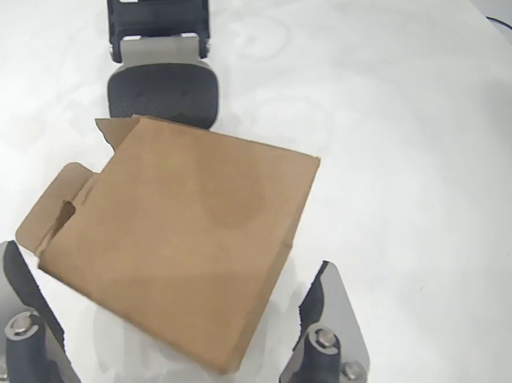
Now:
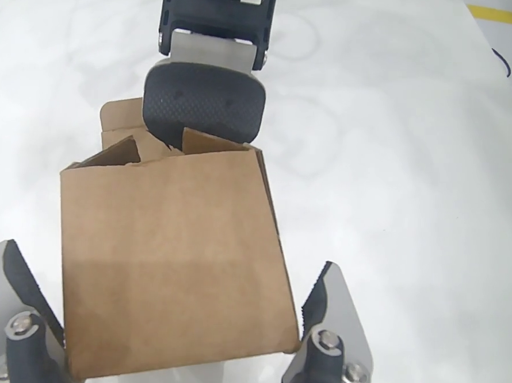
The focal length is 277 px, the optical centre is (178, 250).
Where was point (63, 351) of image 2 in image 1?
on the gripper
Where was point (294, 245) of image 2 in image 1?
hidden
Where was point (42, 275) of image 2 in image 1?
out of view
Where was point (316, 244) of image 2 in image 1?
hidden
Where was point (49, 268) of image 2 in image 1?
hidden
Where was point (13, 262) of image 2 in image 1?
on the gripper
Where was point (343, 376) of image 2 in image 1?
on the gripper
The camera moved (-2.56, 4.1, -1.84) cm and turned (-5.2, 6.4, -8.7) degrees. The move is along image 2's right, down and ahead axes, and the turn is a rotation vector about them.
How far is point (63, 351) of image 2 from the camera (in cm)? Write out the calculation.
Match in image 1: it moves with the camera, so can't triangulate
Estimated depth ≈ 8.4 cm
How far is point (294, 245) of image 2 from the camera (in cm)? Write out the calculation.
Match in image 1: hidden, so can't triangulate
Estimated depth ≈ 18.6 cm
